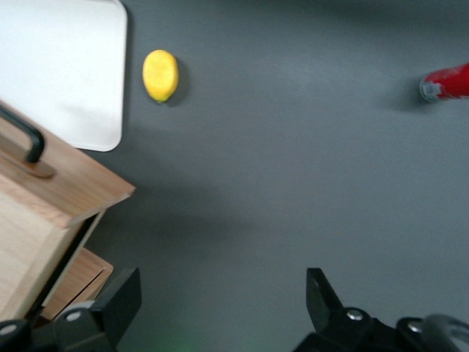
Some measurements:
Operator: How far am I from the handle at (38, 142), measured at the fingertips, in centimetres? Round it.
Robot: The fingertips are 23 centimetres from the handle at (38, 142).
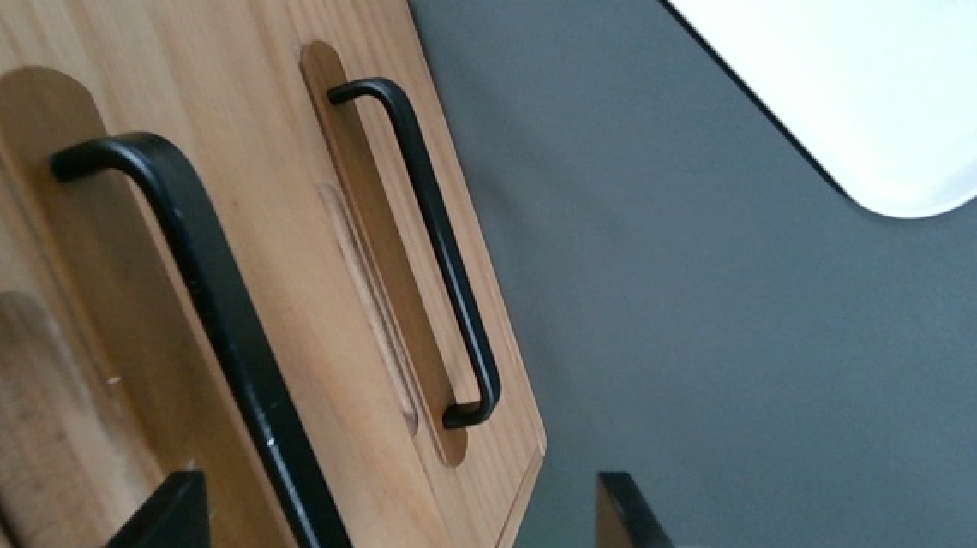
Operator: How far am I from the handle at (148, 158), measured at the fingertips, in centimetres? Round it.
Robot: The fingertips are 9 centimetres from the handle at (148, 158).
